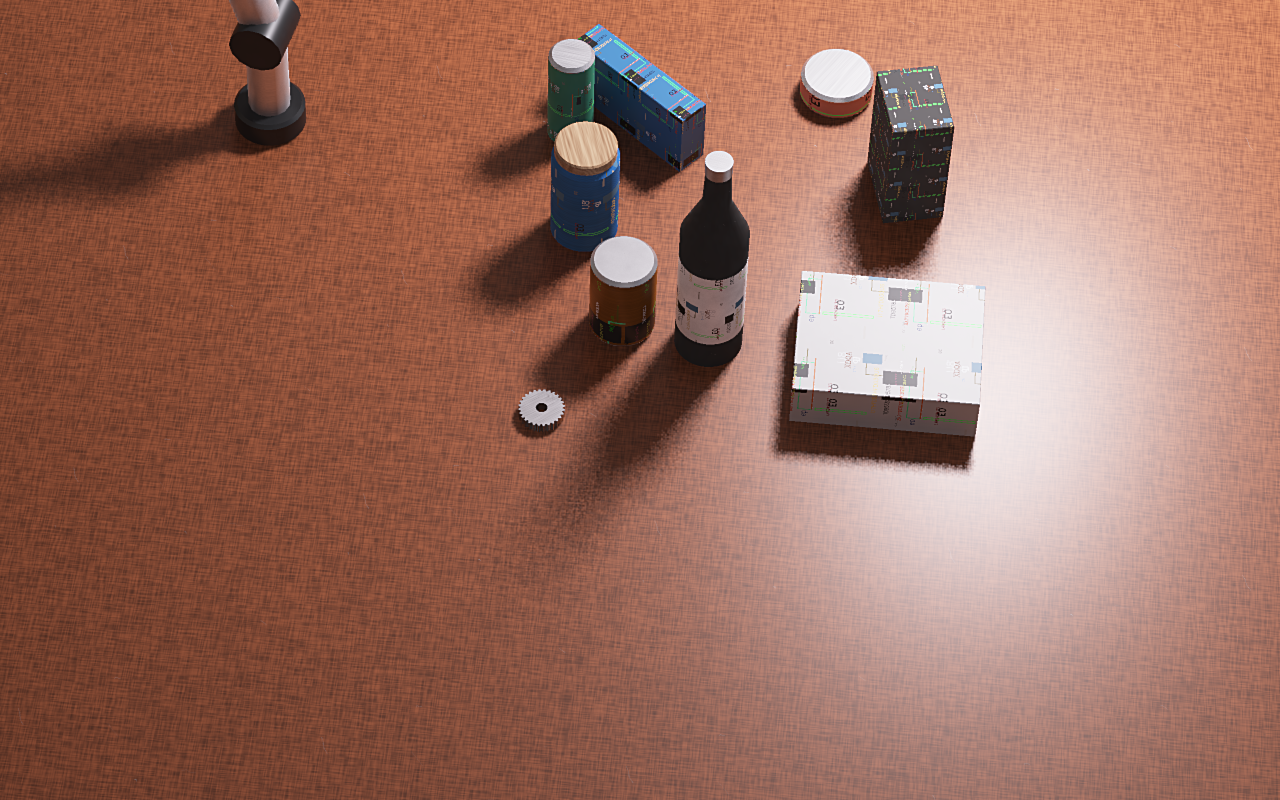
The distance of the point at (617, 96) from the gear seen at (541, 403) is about 0.43 m.
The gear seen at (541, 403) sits 4.54 m from the camera.
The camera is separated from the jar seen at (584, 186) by 4.59 m.
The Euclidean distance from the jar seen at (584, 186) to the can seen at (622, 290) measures 0.14 m.
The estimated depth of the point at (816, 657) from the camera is 4.35 m.
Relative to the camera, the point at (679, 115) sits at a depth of 4.70 m.
